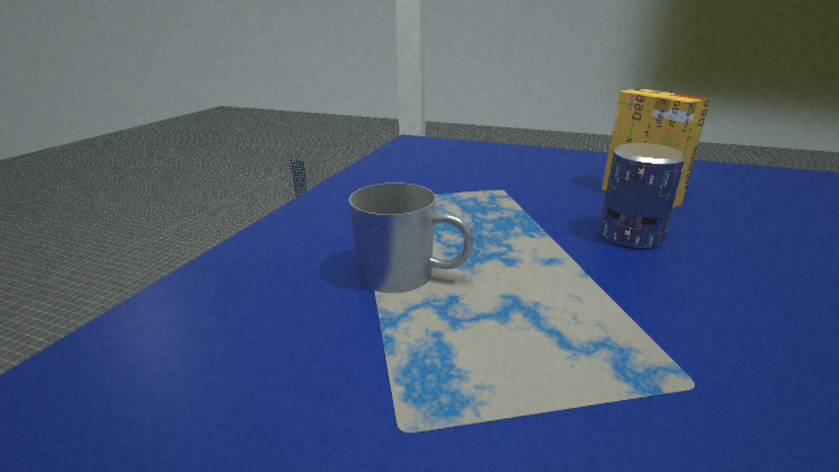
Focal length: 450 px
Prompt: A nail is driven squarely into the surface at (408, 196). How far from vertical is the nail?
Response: approx. 88°

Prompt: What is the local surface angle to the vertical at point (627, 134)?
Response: approx. 0°

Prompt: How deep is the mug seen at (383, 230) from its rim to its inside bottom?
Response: approx. 0.084 metres

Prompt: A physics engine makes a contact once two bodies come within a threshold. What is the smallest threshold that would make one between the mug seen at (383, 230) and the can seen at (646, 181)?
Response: approx. 0.199 metres

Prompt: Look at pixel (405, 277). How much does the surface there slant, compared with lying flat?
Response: approx. 87°

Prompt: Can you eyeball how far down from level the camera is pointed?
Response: approx. 26°

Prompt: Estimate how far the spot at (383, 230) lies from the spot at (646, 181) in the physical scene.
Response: approx. 0.297 metres

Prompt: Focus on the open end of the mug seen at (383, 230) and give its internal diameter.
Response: approx. 0.083 metres

